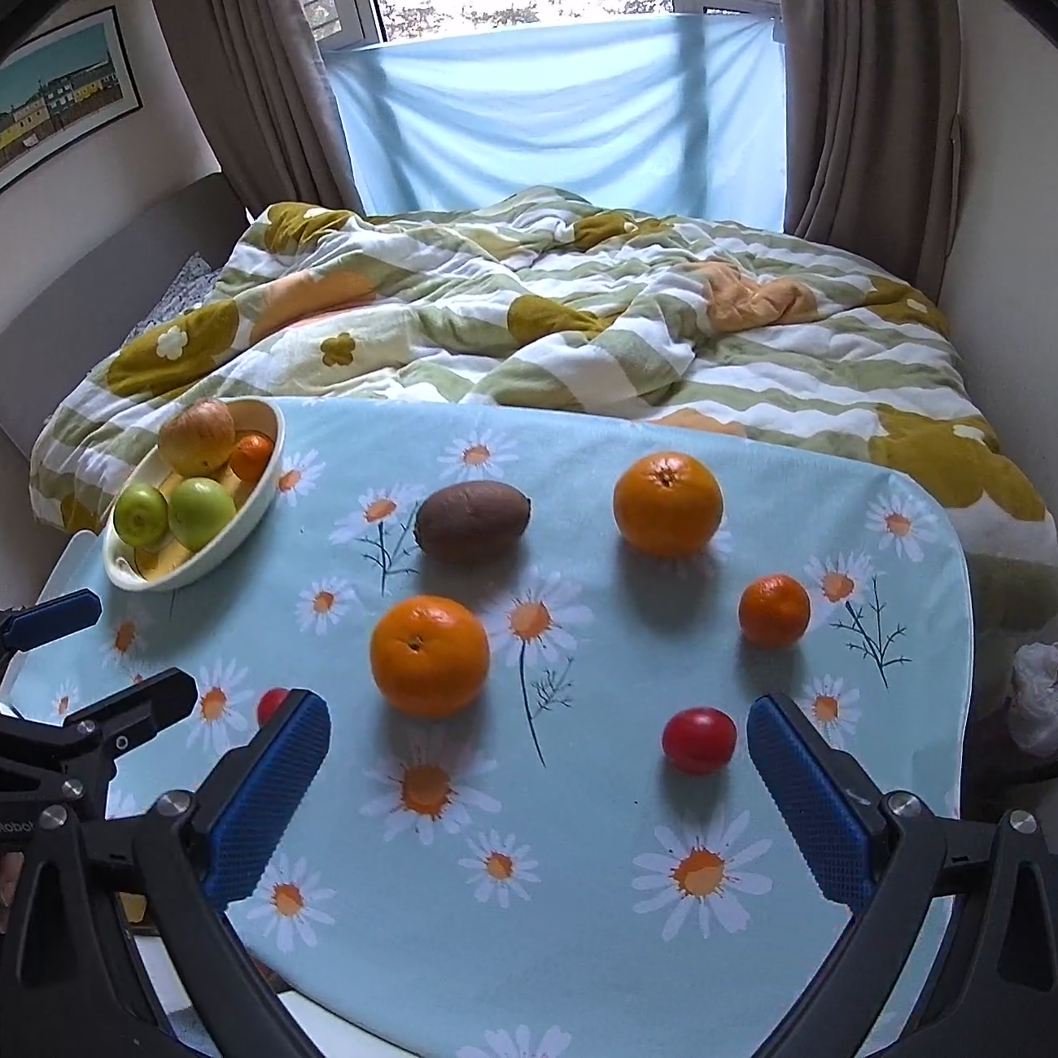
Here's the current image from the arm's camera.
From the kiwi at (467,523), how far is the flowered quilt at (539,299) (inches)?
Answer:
About 22.9 in apart.
